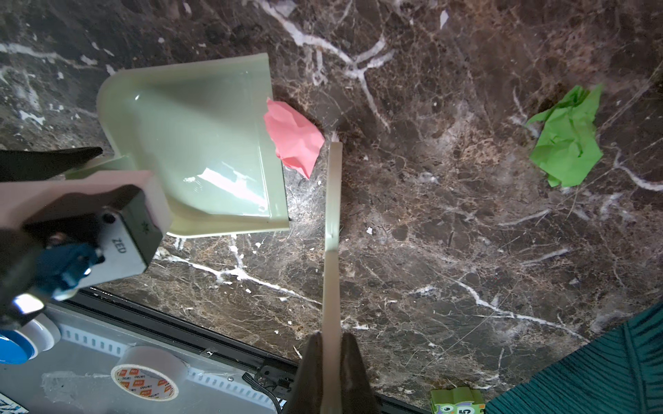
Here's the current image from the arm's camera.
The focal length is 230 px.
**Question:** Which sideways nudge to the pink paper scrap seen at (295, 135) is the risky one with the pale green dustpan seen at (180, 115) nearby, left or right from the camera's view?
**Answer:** Left

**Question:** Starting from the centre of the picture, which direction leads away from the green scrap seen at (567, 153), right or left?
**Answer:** Left

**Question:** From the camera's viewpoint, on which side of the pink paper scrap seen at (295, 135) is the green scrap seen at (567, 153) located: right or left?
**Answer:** Right

